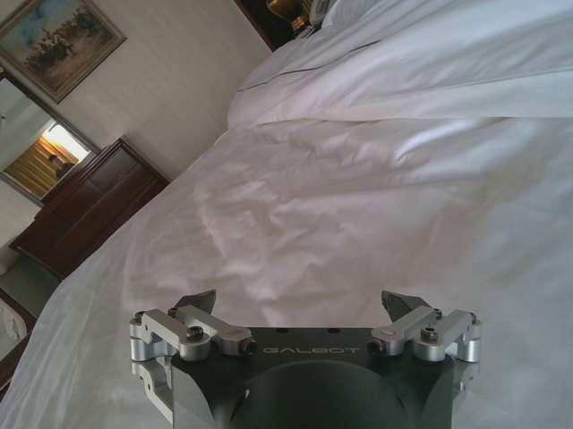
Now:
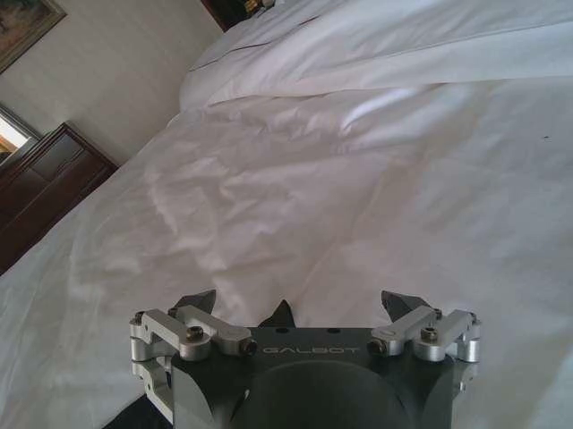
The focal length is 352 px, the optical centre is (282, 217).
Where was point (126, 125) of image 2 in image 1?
[176, 139]
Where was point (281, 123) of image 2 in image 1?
[331, 149]
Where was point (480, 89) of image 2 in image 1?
[551, 126]
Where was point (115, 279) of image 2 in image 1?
[167, 298]
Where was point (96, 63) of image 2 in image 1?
[150, 81]
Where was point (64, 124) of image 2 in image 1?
[120, 140]
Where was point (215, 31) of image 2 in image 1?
[264, 52]
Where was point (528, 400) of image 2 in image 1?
out of view
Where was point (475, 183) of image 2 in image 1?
[549, 233]
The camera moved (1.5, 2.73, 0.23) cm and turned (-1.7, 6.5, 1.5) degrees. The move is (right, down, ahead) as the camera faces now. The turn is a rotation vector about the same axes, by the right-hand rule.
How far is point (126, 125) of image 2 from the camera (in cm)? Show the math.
Match in image 1: (176, 139)
Lens distortion: small
Without the rotation = (176, 139) rotated by (1.7, -6.5, -1.5) degrees = (127, 128)
Parallax in y = 128 − 125 = 3 px, too small to triangulate
Depth ≈ 312.0 cm
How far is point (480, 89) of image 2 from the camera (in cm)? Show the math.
Match in image 1: (551, 126)
Lens distortion: small
Without the rotation = (551, 126) rotated by (1.7, -6.5, -1.5) degrees = (492, 116)
Parallax in y = 116 − 89 = 27 px
Pixels from centre = 116 − 217 = -101 px
Depth = (focal length × move down − pixels from centre × move ahead) / parallax = (352 × 2.73 − (-101) × 0.23) / 27 = (960.96 − (-23.23)) / 27 = 984.19 / 27 = 36.5 cm
